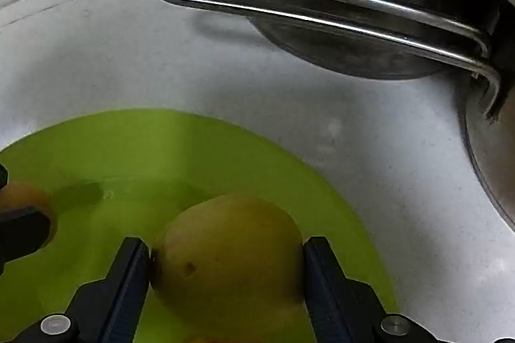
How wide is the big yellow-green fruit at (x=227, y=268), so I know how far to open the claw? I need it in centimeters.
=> That'd be about 4.3 centimeters.
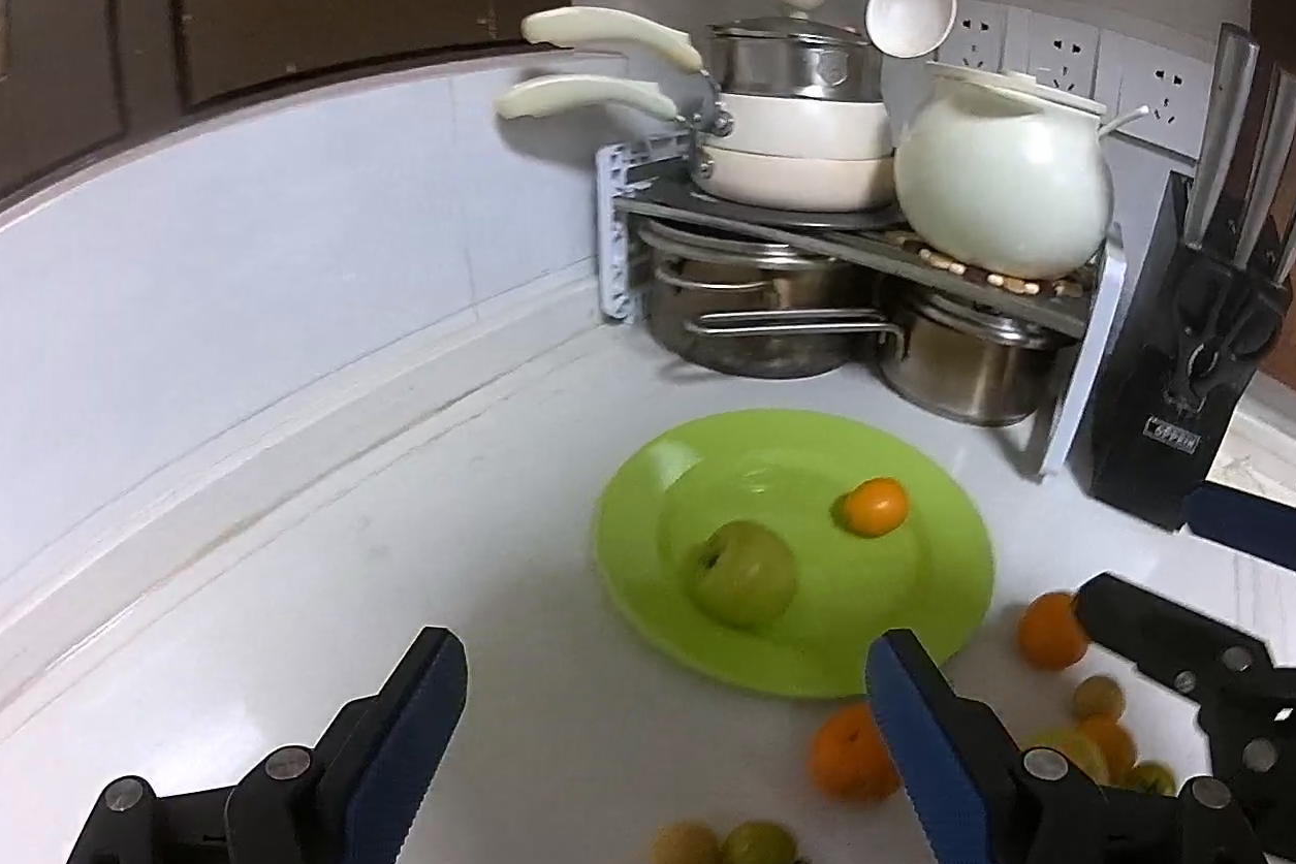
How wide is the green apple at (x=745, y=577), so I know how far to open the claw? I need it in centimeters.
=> That'd be about 4.8 centimeters.
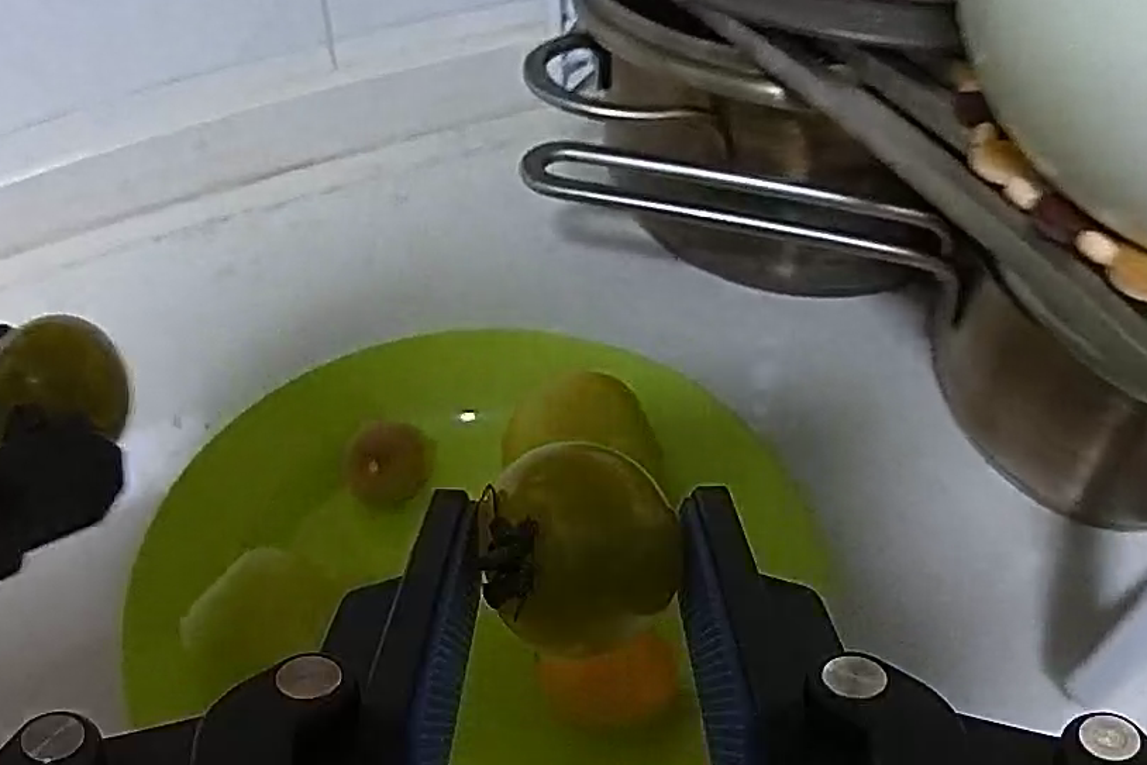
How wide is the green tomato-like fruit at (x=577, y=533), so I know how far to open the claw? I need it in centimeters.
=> That'd be about 2.6 centimeters.
